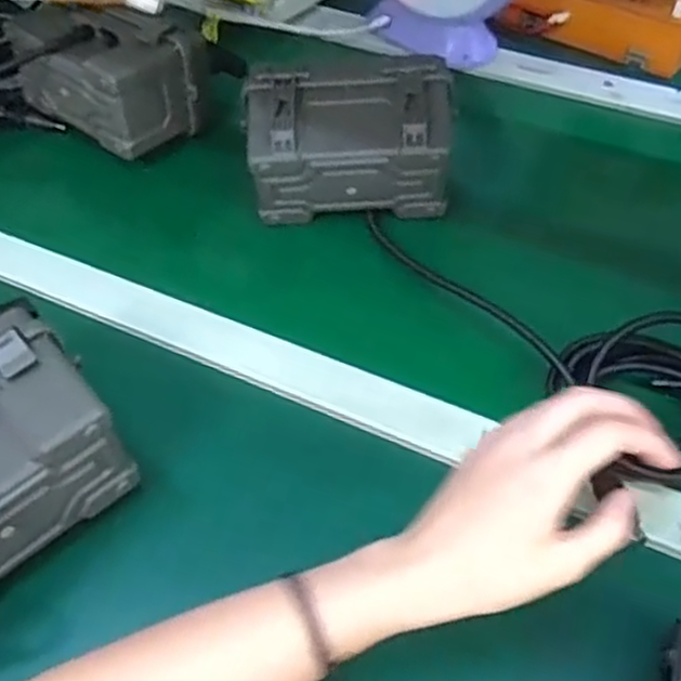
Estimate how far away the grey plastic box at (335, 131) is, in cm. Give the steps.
Endpoints: (244, 132), (454, 132)
Real size ≈ 17.3 cm
Apparent size = 454 - 244 = 210 px
Focal length ≈ 790 px
Depth = focal length × real size / apparent size = 790 × 17.3 / 210 = 65.1 cm
